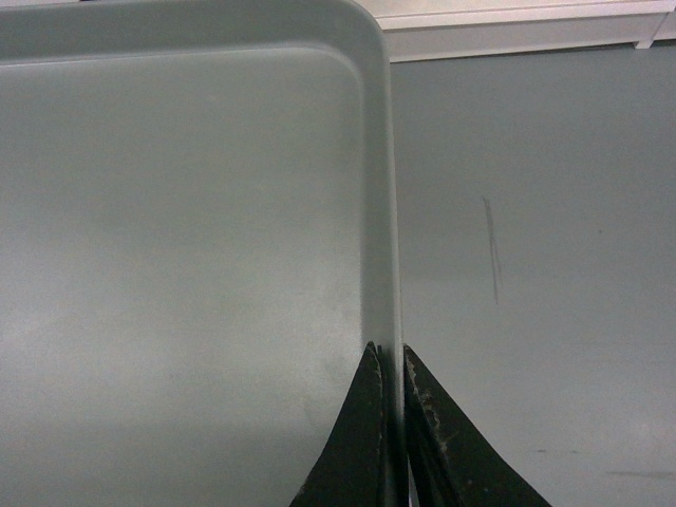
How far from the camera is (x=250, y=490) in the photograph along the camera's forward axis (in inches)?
3.82

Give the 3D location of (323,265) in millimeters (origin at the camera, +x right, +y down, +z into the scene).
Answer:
(-6, 1, 116)

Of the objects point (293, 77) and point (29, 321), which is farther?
point (293, 77)

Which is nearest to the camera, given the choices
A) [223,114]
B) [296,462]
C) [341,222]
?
[296,462]

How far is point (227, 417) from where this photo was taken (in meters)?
0.102

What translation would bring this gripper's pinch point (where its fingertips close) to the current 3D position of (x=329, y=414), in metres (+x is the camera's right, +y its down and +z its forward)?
(-0.013, 0.014, 0.000)

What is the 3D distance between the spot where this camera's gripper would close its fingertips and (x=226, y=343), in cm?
4.1

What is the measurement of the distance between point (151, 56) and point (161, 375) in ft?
0.383

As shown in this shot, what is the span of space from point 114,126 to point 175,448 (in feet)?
0.354

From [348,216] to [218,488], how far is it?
7.7 cm

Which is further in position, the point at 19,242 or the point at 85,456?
the point at 19,242

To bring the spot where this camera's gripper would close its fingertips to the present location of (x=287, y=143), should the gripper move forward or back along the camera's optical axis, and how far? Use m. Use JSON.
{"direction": "forward", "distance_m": 0.034}

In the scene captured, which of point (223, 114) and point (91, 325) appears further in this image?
point (223, 114)

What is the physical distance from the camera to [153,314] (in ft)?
0.373

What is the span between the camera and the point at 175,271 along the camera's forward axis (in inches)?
4.67

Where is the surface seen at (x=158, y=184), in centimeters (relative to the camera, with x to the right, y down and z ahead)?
(-5.8, -2.4, 13.2)

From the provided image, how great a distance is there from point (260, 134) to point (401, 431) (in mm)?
100

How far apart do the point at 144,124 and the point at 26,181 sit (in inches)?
1.62

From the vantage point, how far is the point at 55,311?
0.116 metres

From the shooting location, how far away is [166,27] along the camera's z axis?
0.489ft

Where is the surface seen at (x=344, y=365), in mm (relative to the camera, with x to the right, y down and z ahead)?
(0, 26, 106)

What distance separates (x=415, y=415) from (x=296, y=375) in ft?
0.125

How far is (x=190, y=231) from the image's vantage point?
0.406 ft

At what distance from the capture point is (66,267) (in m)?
0.121

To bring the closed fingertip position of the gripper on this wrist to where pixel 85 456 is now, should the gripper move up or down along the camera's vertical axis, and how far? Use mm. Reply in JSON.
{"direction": "down", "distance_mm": 25}

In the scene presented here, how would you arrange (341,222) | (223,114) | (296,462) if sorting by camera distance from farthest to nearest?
(223,114)
(341,222)
(296,462)

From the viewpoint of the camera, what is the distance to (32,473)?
0.334 ft
